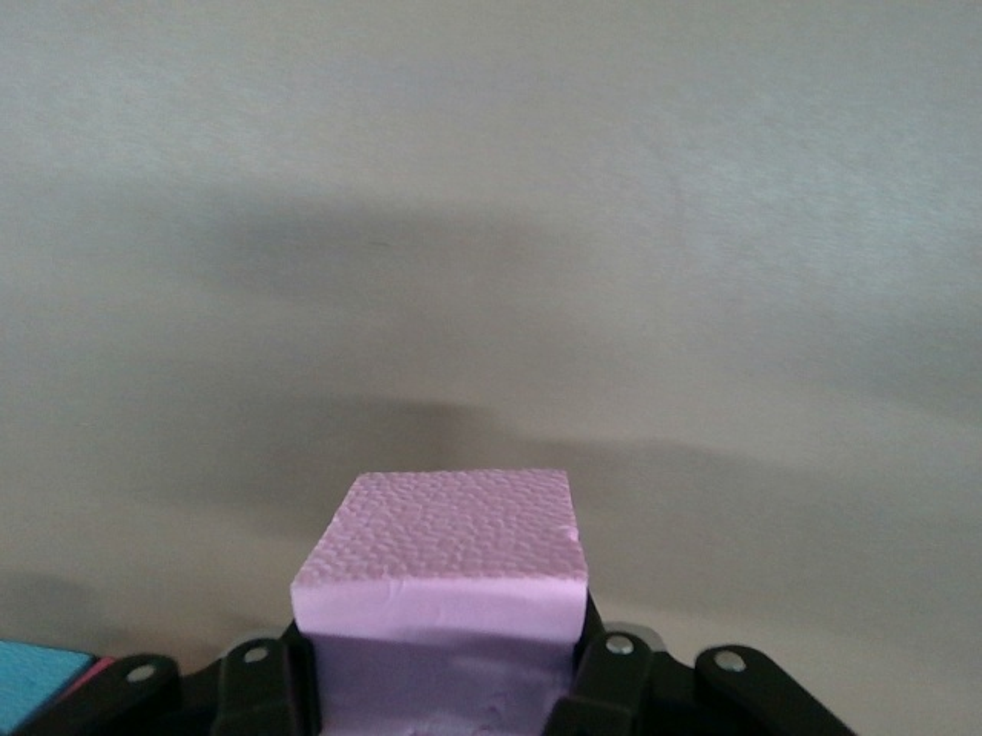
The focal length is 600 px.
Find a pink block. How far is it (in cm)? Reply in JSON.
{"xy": [438, 591], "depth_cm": 11.1}
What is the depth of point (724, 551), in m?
0.25
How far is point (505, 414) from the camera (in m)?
0.24
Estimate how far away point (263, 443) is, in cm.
25.9
